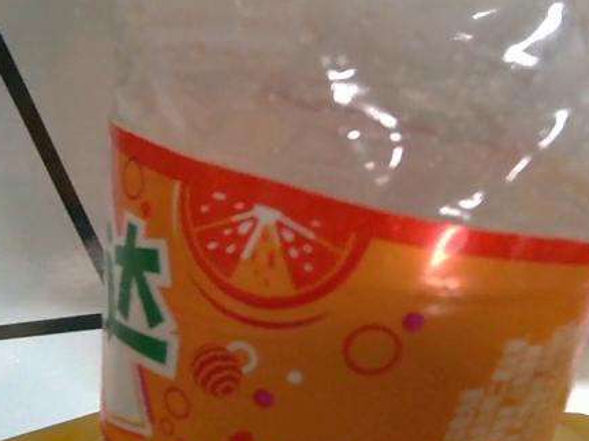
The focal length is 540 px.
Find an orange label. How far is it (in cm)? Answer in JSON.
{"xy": [338, 377], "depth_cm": 5.7}
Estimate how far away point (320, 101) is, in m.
0.081
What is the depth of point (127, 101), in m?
0.089
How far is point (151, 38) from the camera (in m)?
0.084
